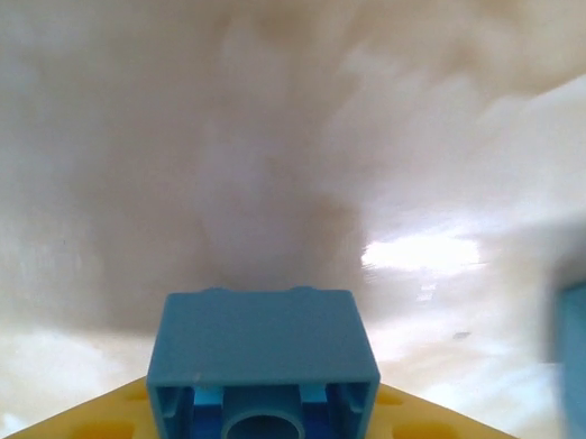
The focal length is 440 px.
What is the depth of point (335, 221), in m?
0.094
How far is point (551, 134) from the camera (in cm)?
8.7
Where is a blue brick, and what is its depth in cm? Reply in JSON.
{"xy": [263, 378], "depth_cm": 5.8}
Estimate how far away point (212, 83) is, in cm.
8.0
